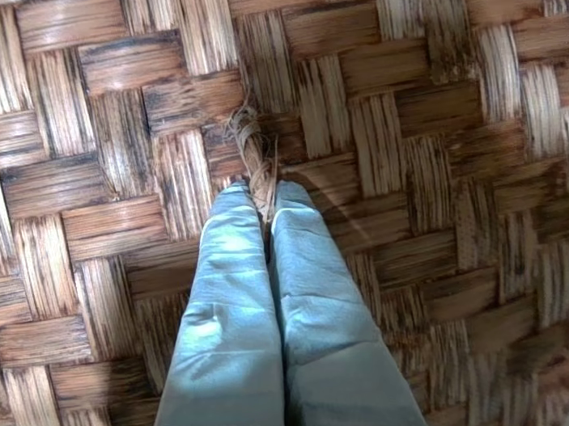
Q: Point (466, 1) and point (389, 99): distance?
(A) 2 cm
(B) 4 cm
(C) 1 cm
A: B
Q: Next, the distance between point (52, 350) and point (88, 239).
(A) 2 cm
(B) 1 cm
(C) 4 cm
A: C
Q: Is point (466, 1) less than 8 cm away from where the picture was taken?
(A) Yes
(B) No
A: B
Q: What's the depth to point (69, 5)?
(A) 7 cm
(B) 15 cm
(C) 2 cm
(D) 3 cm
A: B
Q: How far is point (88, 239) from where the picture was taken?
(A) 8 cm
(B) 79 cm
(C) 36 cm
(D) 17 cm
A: D
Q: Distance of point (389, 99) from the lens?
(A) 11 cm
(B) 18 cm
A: B
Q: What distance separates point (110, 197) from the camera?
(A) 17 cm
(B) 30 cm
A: A
